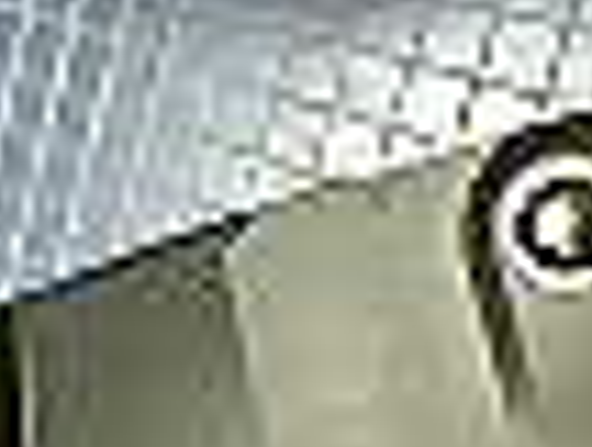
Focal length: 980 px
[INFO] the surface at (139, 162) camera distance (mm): 858
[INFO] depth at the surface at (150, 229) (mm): 852
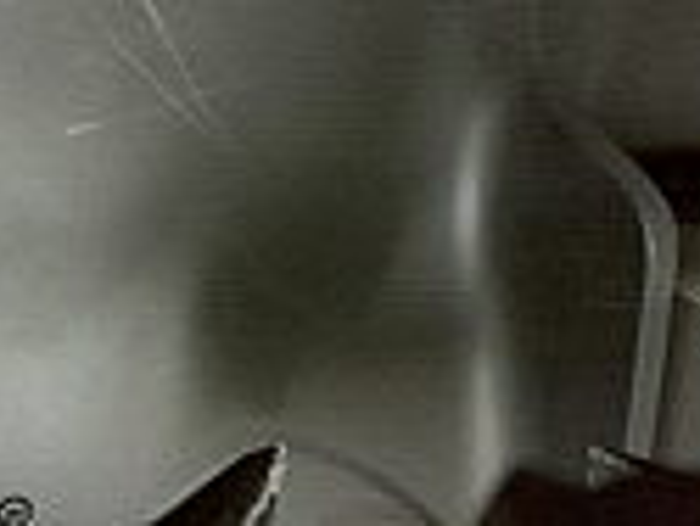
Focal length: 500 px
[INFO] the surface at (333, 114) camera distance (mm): 145
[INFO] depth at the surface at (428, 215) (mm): 157
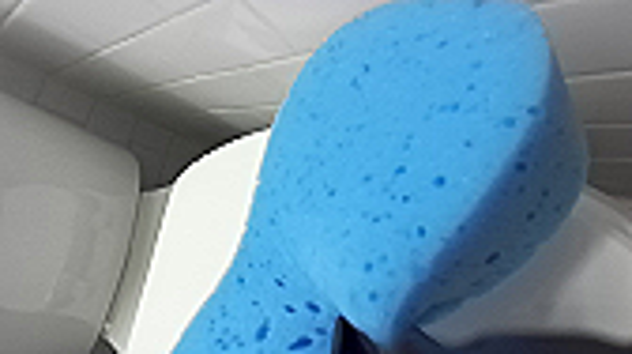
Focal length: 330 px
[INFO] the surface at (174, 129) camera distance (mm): 653
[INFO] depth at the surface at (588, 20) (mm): 185
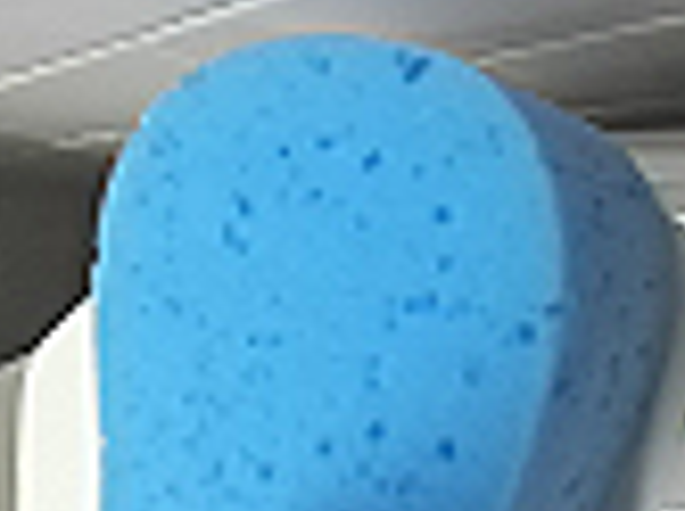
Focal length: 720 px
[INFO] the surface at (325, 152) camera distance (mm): 126
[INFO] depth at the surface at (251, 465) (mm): 130
